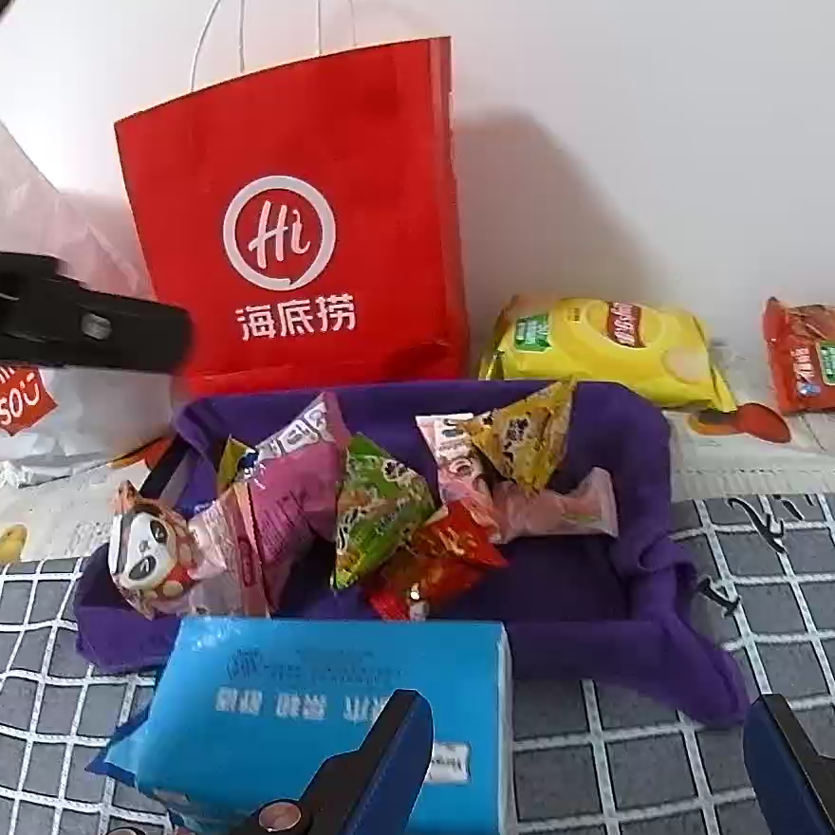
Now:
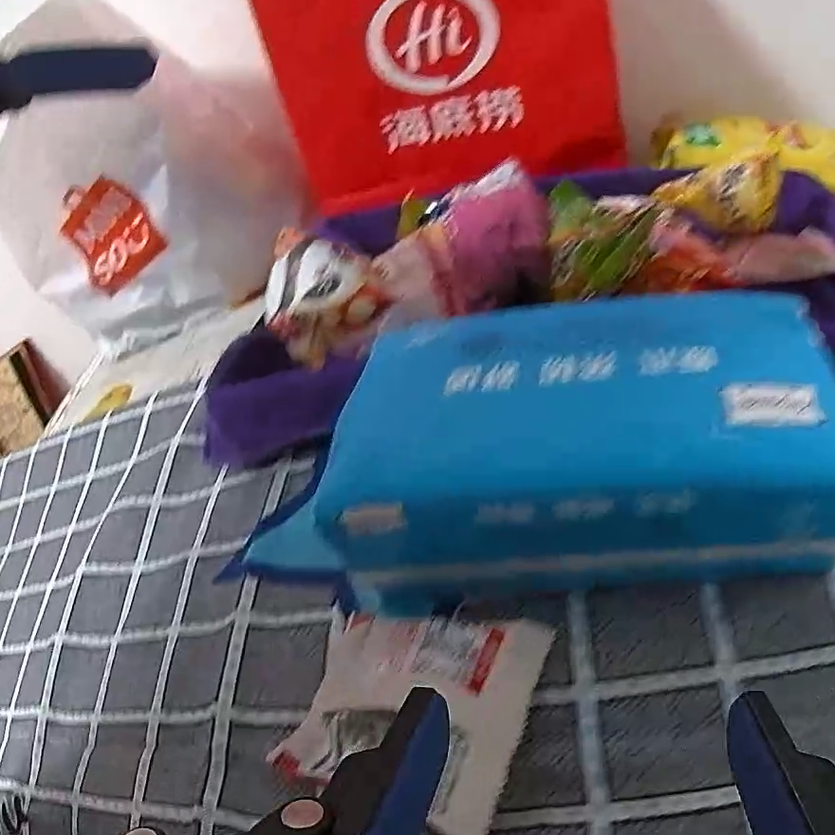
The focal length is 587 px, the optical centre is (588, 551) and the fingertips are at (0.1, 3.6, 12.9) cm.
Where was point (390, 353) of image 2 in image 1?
[187, 646]
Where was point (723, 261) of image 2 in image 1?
[497, 520]
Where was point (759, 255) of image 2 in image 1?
[532, 513]
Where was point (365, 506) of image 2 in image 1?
[163, 790]
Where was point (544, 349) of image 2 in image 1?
[284, 677]
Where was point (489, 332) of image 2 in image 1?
[252, 646]
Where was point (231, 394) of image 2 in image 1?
[90, 613]
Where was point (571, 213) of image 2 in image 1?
[362, 471]
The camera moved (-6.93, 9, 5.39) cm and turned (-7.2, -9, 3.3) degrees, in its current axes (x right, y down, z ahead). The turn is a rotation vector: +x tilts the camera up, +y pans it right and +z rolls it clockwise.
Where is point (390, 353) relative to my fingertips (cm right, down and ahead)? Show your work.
Same point in image 1: (187, 646)
Lens distortion: too large to triangulate
Depth: about 18.4 cm
Right of the camera: about -6.7 cm
Down from the camera: about -6.8 cm
Offset = (right, down, depth) - fingertips = (-6.7, -6.8, 18.4) - (0.1, 3.6, 12.9) = (-6.8, -10.4, 5.5) cm
Between the fingers? no
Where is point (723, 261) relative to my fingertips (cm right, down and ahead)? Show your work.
Same point in image 1: (497, 520)
Lens distortion: too large to triangulate
Depth: about 26.2 cm
Right of the camera: about 6.8 cm
Down from the camera: about -14.5 cm
Offset = (right, down, depth) - fingertips = (6.8, -14.5, 26.2) - (0.1, 3.6, 12.9) = (6.7, -18.1, 13.3) cm
Between the fingers? no
